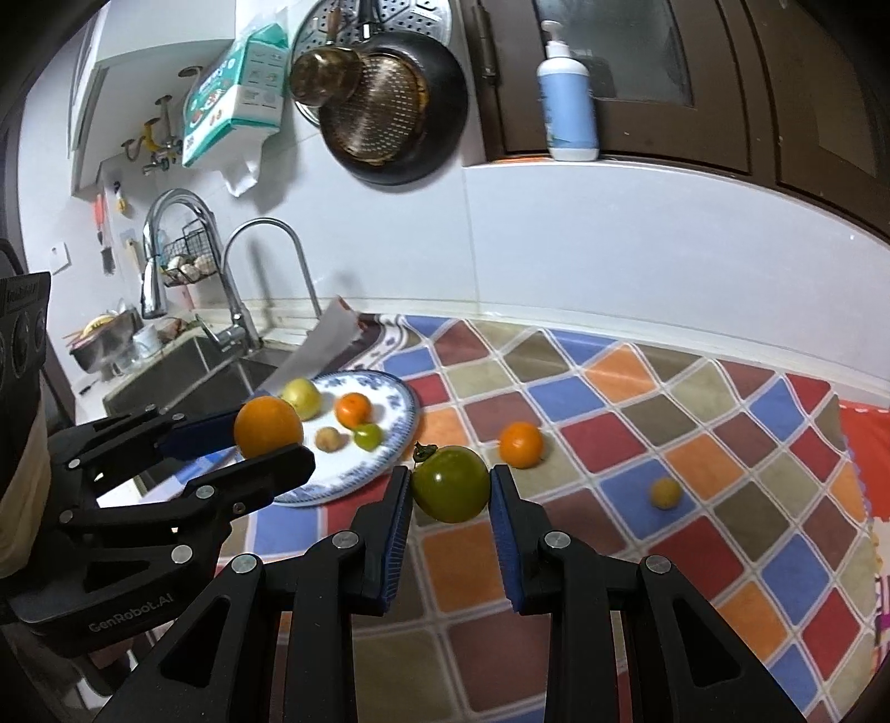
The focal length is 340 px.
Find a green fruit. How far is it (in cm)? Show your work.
Position in the image: (449, 478)
Edge pixels: (411, 481), (490, 486)
Size in pixels = √((490 − 411)² + (486 − 481)²) = 79 px
Actual size ≈ 2.7 cm
Distance = focal length × actual size ÷ size in pixels = 340 × 2.7 ÷ 79 = 11.6 cm
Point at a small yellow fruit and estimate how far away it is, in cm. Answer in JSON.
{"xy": [301, 392], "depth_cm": 36.8}
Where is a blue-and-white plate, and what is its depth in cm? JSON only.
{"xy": [344, 470], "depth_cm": 30.7}
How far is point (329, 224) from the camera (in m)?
0.497
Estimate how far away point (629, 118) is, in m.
0.282
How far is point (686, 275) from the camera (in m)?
0.309
